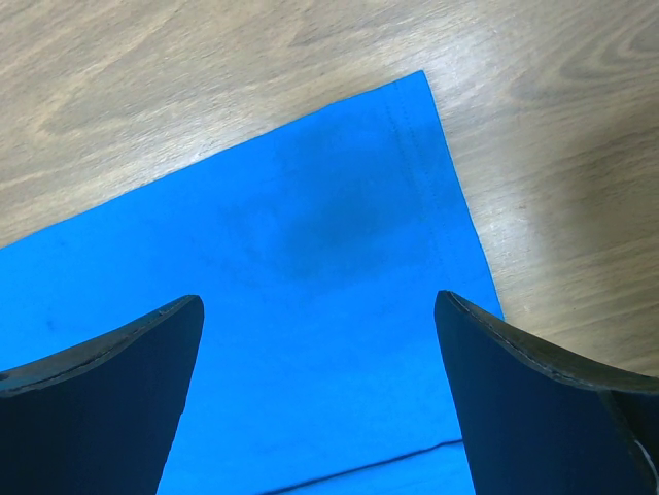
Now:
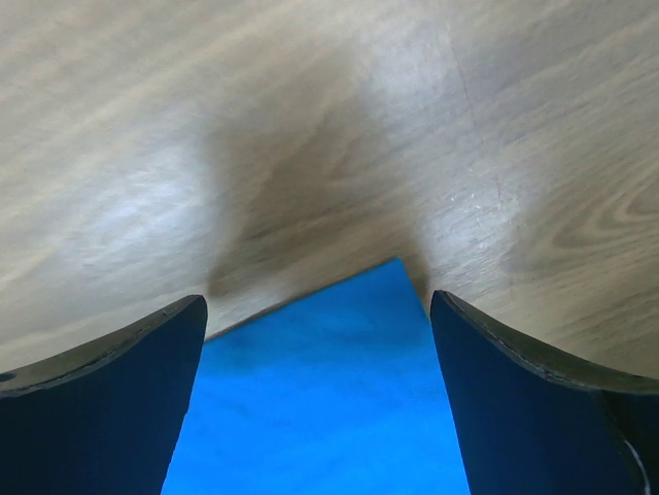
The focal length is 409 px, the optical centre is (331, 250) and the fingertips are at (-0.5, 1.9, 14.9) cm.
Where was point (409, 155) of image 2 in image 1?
out of view
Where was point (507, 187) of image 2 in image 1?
[522, 14]
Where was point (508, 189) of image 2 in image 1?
[523, 16]
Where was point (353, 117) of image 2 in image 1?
out of view
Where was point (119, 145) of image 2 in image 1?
out of view
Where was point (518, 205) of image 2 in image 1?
[531, 33]
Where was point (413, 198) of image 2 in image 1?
[440, 18]
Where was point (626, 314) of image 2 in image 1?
[622, 153]
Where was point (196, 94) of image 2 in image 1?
out of view
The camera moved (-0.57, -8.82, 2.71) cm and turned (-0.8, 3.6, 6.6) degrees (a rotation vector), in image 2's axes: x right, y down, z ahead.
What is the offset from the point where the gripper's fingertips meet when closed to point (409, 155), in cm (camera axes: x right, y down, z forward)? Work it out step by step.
Match in image 1: out of view, so can't triangulate
Depth: about 14.4 cm
Right of the camera = (x - centre x) * depth / focal length = (409 - 331) * 14.4 / 409 = 2.7 cm
Down from the camera = (y - centre y) * depth / focal length = (155 - 250) * 14.4 / 409 = -3.3 cm
Offset = (right, down, depth) - fingertips = (2.7, -3.3, 14.4) - (-0.5, 1.9, 14.9) = (3.2, -5.2, -0.5) cm
If I closed now, would that point be between the fingertips? no
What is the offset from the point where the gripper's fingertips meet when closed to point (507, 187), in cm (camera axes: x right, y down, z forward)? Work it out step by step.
Match in image 1: (522, 14)
Lens distortion: small
Without the rotation = (522, 14) rotated by (0.8, -3.6, -6.6) degrees = (465, -6)
Parallax in y = -6 - 187 = -193 px
Pixels from centre = -6 - 250 = -256 px
Depth = (focal length * move down - pixels from centre * move ahead) / parallax = (409 * (-8.82) - (-256) * 2.71) / (-193) = (-3607.38 - (-693.76)) / (-193) = -2913.62 / (-193) = 15.1 cm
Right of the camera = (x - centre x) * depth / focal length = (507 - 331) * 15.1 / 409 = 6.5 cm
Down from the camera = (y - centre y) * depth / focal length = (187 - 250) * 15.1 / 409 = -2.3 cm
Offset = (right, down, depth) - fingertips = (6.5, -2.3, 15.1) - (-0.5, 1.9, 14.9) = (7.0, -4.2, 0.2) cm
If I closed now, would that point be between the fingertips? no
